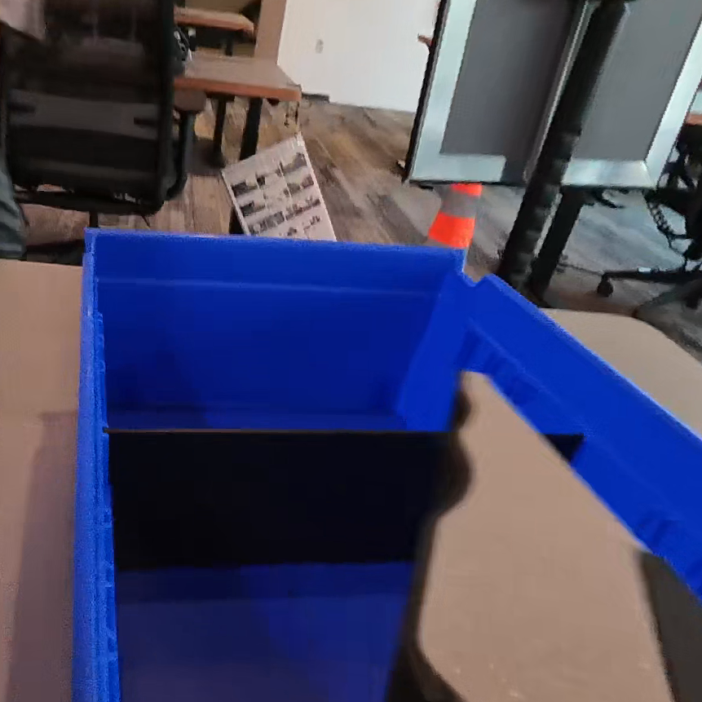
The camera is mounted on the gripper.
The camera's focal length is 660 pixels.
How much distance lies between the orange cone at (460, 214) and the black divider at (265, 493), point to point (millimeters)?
1580 millimeters.
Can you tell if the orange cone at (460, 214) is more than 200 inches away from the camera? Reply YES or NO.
NO.
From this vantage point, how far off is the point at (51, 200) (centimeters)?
179.1 centimeters.
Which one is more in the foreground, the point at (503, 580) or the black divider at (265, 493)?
The point at (503, 580).
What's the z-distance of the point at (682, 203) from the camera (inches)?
113.3 inches.
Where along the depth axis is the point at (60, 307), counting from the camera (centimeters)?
45.8 centimeters.
